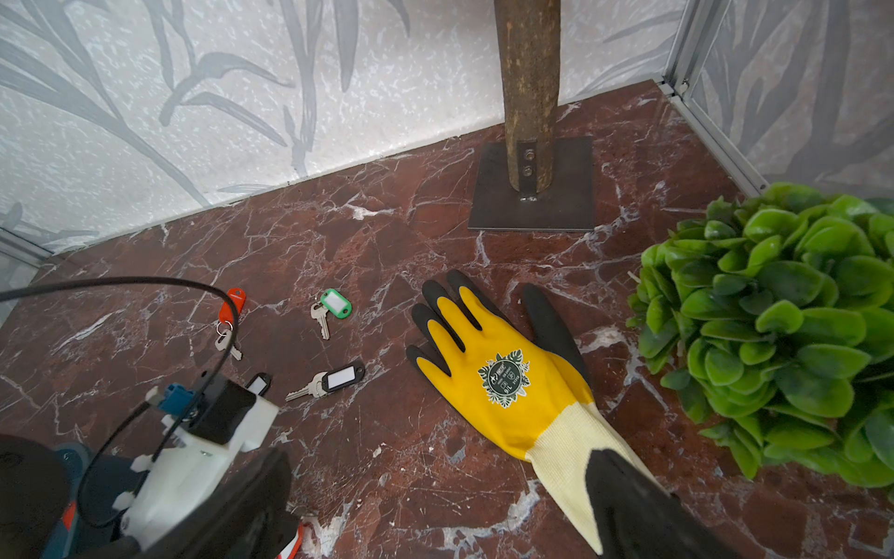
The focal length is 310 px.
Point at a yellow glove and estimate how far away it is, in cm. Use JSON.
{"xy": [510, 381], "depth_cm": 27.0}
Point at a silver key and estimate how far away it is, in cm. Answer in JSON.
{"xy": [318, 311], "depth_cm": 39.0}
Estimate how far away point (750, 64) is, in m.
0.37
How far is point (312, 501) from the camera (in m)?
0.29
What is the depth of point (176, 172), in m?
0.54
